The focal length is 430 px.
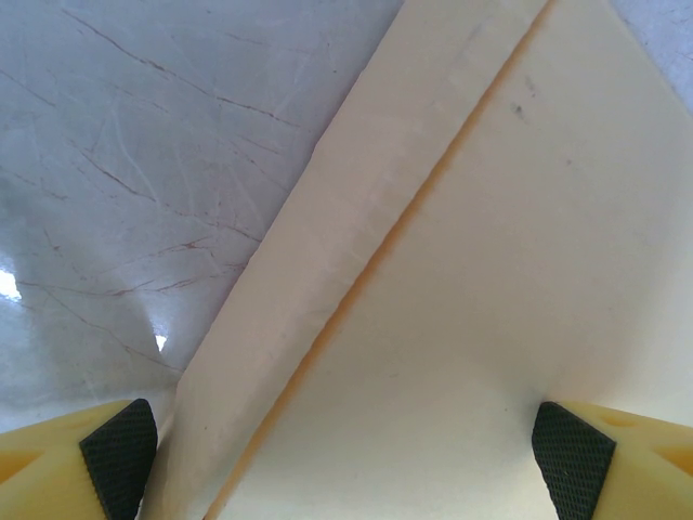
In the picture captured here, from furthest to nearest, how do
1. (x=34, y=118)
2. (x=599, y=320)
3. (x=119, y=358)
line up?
(x=599, y=320), (x=119, y=358), (x=34, y=118)

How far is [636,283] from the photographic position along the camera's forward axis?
4.95 inches

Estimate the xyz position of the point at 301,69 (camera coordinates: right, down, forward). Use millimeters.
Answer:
(-8, -39, 86)

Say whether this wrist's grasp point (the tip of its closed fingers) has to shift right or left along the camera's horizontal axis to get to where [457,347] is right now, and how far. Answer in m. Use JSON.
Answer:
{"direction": "right", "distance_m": 0.026}

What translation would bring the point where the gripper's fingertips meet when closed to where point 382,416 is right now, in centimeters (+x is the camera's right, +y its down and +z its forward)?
(0.9, -0.1, 0.1)

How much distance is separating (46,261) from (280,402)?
55mm

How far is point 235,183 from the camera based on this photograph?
9.1cm

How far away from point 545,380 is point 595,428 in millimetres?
44

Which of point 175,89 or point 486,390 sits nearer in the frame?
point 175,89

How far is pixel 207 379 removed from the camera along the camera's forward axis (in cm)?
8.9

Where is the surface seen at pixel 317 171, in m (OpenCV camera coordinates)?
(-0.005, -0.019, 0.088)

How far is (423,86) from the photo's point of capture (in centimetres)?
7.5

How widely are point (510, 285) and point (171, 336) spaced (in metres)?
0.08

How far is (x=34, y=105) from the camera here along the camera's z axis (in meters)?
0.07

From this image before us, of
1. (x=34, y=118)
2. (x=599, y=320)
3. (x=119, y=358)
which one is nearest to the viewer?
(x=34, y=118)

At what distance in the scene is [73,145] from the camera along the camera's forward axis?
0.259ft

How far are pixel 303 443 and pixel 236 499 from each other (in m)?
0.02

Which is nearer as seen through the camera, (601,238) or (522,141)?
(522,141)

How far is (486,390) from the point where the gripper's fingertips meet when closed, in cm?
3.8

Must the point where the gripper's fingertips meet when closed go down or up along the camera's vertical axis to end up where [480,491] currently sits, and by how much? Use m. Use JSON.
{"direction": "down", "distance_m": 0.029}

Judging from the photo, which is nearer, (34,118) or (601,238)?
(34,118)

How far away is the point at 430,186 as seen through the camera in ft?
0.27

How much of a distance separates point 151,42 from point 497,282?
0.283ft

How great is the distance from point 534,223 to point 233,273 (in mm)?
71

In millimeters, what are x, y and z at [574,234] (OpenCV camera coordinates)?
(59, -7, 107)

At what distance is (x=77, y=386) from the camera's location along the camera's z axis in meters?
0.10

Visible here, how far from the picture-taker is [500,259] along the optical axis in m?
0.10
